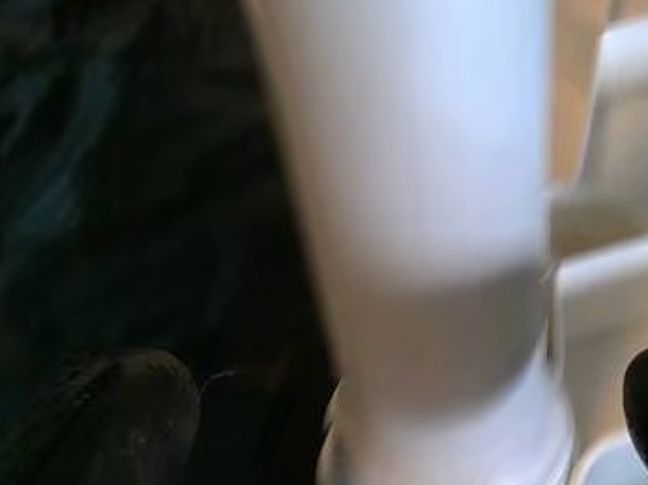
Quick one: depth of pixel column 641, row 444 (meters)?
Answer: 0.094 meters.
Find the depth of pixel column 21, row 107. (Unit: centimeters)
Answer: 38.9 centimeters.
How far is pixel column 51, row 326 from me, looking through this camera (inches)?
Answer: 10.2 inches.
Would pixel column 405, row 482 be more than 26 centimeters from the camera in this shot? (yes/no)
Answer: No.
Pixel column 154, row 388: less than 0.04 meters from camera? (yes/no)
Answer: No.
